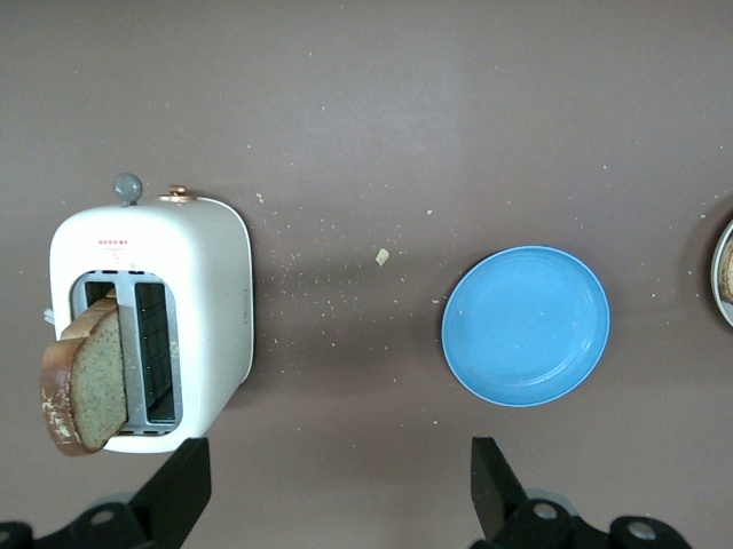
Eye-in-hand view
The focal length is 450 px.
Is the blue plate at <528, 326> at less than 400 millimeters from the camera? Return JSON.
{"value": false}
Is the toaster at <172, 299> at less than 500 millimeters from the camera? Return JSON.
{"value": true}
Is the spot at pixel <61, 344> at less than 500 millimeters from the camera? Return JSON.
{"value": true}
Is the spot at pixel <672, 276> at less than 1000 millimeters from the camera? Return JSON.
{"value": true}
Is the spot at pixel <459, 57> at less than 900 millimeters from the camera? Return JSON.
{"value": true}
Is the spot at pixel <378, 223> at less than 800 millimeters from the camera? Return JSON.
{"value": true}
